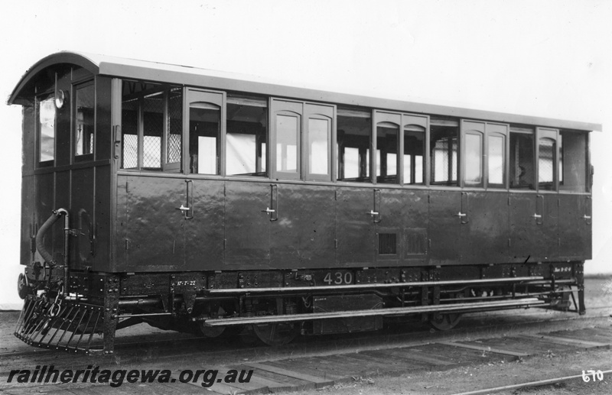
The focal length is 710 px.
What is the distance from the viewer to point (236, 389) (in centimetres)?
716

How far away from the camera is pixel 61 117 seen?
9.18 metres

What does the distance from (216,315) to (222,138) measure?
2.33m

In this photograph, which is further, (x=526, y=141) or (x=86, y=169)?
(x=526, y=141)

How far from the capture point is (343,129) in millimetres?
10461

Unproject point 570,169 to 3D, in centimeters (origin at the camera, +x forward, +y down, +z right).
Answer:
(1310, -52, 489)

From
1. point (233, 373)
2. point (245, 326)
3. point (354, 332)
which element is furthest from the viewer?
point (354, 332)

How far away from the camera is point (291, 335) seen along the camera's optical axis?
395 inches

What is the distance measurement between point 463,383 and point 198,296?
338 centimetres

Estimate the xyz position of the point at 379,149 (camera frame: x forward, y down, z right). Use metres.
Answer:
(10.85, -0.74, 1.13)

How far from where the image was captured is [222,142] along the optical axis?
8875 mm

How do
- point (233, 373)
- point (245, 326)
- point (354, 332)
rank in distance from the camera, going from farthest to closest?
point (354, 332) → point (245, 326) → point (233, 373)

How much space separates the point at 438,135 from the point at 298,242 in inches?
124

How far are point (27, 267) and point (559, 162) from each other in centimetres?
906

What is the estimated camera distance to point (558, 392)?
7633mm

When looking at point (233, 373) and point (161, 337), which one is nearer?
point (233, 373)

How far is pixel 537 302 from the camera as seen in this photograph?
40.1 ft

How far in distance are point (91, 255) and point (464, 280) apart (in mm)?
6072

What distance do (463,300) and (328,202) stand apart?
137 inches

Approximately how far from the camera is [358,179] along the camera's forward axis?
35.3 ft

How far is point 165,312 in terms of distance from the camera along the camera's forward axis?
8570 mm

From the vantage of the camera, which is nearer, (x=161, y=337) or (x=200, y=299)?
(x=200, y=299)

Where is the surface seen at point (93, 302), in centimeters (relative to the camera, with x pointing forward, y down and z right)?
(838, 125, -251)
